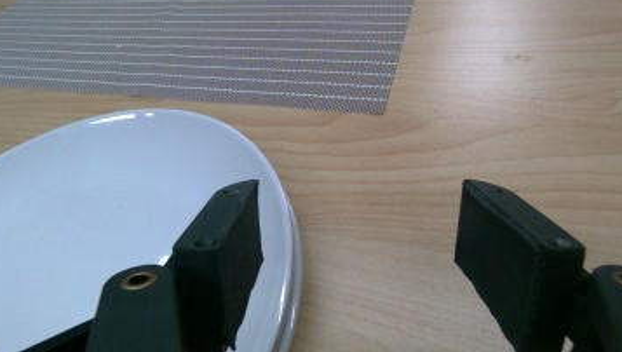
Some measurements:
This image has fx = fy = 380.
Between point (27, 248) and point (429, 67), the object deeper in the scene is point (429, 67).
Between point (201, 103) and point (371, 316), the object deeper in the scene is point (201, 103).
Between point (340, 164) and point (466, 25), the object deeper in the scene is point (466, 25).
The distance from the camera to point (119, 23) is 0.370 metres.
